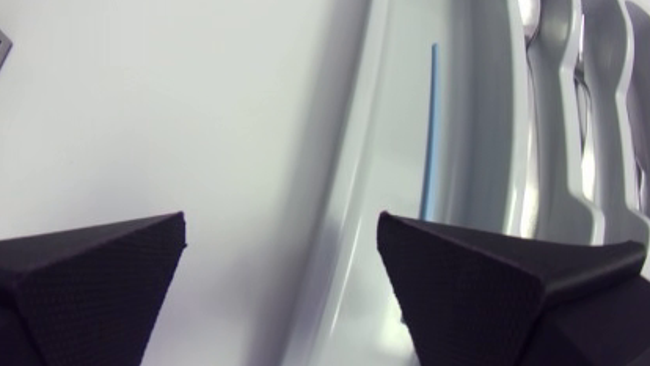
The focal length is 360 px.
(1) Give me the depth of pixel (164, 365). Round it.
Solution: Estimated at 17 centimetres.
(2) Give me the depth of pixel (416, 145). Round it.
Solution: Estimated at 21 centimetres.
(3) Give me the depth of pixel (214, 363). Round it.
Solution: Estimated at 17 centimetres.
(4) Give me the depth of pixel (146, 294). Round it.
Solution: Estimated at 8 centimetres.
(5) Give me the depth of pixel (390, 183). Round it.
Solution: Estimated at 20 centimetres.
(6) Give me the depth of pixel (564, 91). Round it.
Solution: Estimated at 20 centimetres.
